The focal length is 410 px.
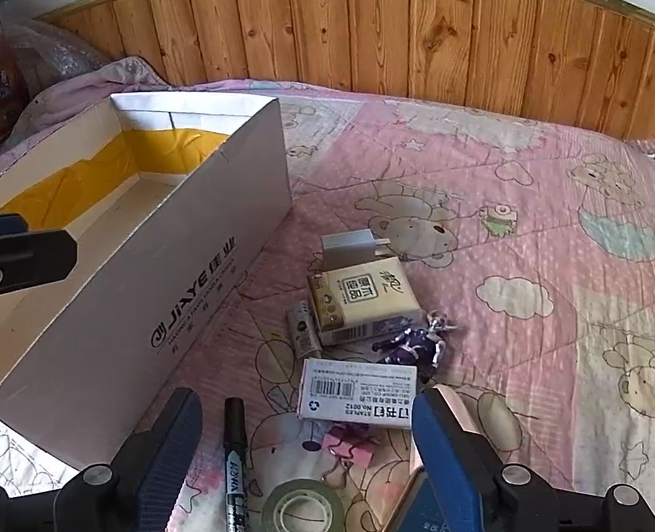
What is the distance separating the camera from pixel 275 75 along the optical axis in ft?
2.101

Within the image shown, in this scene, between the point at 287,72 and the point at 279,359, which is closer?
the point at 279,359

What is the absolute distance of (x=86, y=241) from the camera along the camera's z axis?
1.298 ft

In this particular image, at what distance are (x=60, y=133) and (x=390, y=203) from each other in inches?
14.03

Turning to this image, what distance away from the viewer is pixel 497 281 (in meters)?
0.329

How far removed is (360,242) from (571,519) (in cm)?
27.8

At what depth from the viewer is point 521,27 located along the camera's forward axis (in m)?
0.459

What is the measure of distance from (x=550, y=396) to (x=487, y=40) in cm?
49.3

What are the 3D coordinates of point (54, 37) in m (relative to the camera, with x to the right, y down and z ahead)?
(-0.564, -0.499, 0.608)

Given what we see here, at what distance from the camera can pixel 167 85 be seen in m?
0.702

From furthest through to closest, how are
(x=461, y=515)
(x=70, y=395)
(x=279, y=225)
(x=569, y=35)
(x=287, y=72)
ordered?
(x=287, y=72)
(x=569, y=35)
(x=279, y=225)
(x=70, y=395)
(x=461, y=515)

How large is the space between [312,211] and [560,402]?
0.285m

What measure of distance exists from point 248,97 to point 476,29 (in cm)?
38.5

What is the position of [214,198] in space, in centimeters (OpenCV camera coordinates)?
(-7.9, -4.8, 27.4)

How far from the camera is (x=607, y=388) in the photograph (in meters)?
0.247

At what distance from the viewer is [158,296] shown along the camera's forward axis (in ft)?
0.791

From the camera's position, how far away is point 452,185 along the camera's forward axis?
426 millimetres

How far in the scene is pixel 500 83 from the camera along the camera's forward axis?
0.534 meters

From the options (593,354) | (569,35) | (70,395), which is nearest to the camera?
(70,395)

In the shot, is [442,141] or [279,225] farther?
[442,141]

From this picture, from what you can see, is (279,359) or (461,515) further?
(279,359)

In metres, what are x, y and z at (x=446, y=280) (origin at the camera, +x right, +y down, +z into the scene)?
(0.101, 0.012, 0.333)

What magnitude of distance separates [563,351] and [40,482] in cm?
41.5
